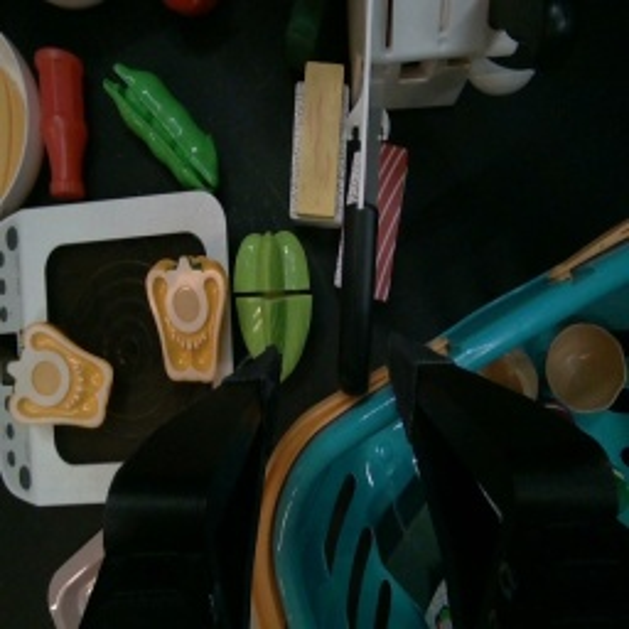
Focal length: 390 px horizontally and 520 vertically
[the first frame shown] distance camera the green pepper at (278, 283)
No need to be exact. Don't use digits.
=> Ten inches
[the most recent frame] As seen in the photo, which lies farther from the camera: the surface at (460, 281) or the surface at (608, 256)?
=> The surface at (460, 281)
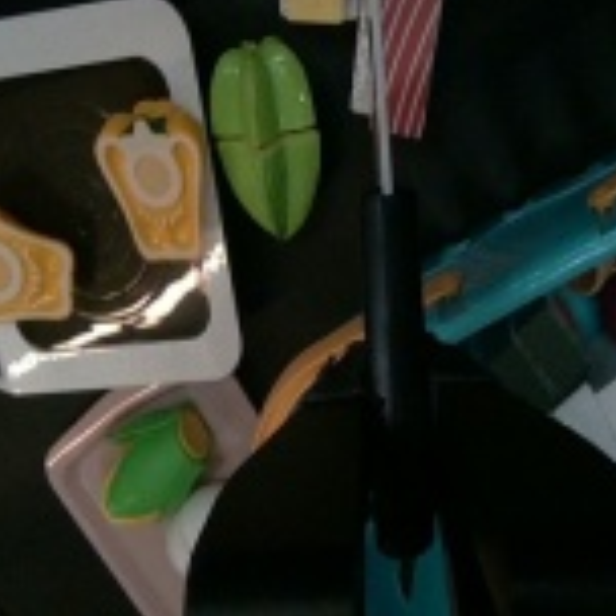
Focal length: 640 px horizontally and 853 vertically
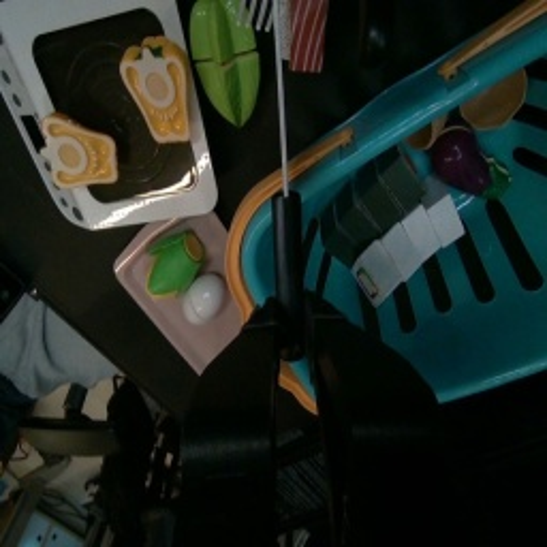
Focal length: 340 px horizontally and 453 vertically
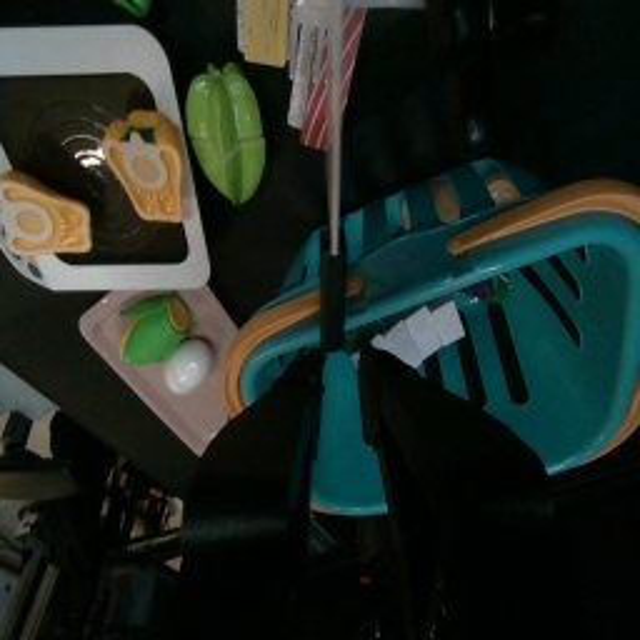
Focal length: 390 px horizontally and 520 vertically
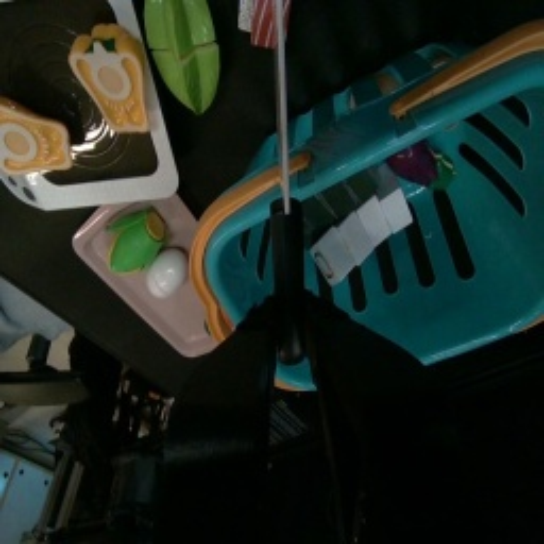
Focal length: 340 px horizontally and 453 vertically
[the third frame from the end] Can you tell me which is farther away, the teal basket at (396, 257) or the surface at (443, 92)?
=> The teal basket at (396, 257)
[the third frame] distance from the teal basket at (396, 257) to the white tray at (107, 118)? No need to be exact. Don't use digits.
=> Eleven inches
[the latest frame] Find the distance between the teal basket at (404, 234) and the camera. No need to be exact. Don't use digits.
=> Fourteen inches
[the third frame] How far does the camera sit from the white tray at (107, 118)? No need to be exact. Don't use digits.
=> Twelve inches
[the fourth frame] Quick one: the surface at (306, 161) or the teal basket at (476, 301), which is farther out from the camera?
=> The teal basket at (476, 301)
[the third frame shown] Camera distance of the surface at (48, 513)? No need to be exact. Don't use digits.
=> One hundred four inches
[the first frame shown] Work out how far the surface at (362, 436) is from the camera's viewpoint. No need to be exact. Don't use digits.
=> Six inches
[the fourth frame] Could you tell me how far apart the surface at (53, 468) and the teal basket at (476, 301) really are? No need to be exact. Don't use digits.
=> Thirty-four inches
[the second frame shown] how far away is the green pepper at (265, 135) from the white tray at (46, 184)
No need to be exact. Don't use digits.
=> Five inches
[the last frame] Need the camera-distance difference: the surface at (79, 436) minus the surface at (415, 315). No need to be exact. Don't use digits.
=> Fifty-one inches
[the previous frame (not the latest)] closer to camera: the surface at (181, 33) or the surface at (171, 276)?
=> The surface at (181, 33)
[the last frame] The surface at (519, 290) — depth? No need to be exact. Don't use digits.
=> Eleven inches
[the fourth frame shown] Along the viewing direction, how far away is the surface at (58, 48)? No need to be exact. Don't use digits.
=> Nine inches
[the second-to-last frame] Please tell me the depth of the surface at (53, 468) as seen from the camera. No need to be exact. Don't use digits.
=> Thirty-two inches
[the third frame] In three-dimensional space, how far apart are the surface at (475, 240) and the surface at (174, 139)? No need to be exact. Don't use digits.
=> Eleven inches
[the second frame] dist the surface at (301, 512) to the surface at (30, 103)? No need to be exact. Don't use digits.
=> Twelve inches
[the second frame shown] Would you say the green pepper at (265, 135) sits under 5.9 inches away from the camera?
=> No
